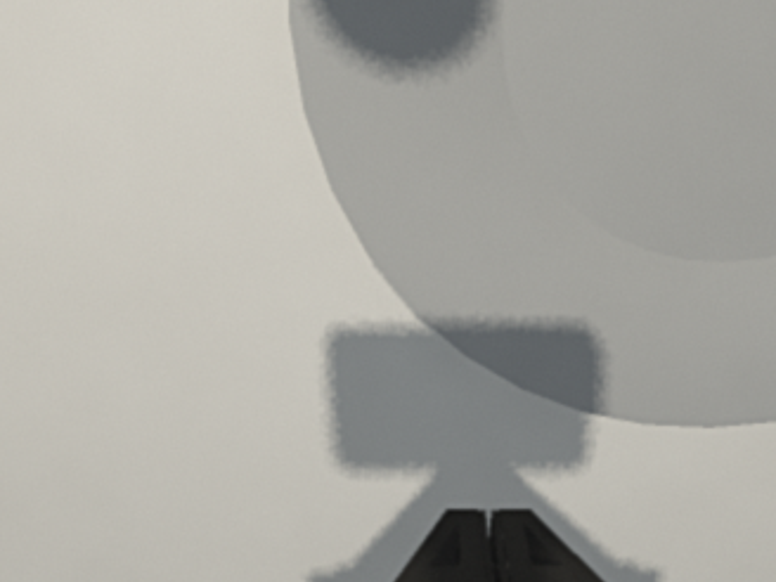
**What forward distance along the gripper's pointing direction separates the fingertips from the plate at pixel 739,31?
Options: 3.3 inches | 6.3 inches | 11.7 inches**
3.3 inches

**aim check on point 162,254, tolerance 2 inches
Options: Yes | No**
No

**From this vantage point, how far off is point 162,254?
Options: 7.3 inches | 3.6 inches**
7.3 inches

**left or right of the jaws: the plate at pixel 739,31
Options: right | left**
right

